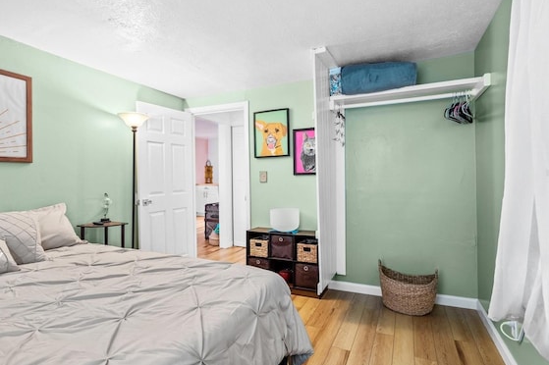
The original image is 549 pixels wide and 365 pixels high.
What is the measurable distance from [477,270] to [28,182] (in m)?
4.10

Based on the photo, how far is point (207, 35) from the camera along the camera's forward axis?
7.83 ft

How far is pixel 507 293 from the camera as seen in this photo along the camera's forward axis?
144 cm

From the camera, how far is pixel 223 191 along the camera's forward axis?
5.39m

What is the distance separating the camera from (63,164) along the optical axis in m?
2.75

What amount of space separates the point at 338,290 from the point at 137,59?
127 inches

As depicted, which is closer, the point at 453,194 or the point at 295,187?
the point at 453,194

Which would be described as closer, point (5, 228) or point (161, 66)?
point (5, 228)

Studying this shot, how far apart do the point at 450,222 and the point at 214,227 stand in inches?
158

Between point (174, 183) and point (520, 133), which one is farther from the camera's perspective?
point (174, 183)

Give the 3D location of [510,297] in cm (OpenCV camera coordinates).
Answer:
(109, 53, 143)

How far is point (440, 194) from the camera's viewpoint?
9.88 feet

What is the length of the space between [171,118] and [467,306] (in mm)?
3856

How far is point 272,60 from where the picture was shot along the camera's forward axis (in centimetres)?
295

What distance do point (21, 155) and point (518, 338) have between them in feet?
12.3

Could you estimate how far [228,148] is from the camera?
548cm

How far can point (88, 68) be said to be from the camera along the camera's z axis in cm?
296

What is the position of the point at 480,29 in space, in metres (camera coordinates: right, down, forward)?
(1.66, -1.23, 2.40)

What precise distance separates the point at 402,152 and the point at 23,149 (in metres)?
3.50

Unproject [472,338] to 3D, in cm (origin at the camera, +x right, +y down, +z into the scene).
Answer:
(154, 121, 241)

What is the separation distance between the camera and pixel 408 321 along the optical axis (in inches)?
106

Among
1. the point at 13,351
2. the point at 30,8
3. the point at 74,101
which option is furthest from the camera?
the point at 74,101

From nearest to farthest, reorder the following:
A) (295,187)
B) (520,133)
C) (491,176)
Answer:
(520,133)
(491,176)
(295,187)
